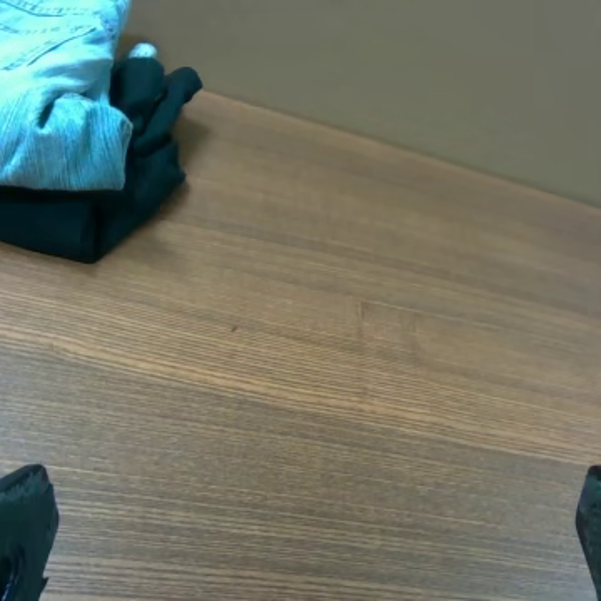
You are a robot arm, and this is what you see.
(1) In order to align with the black garment @ (65, 224), should the arm translate left or right? Tell me briefly.
Solution: That's left.
(2) How far in the gripper's pointing direction does the black garment @ (65, 224) lie beyond the fingertips? Tell me briefly.
Solution: Roughly 8.4 inches.
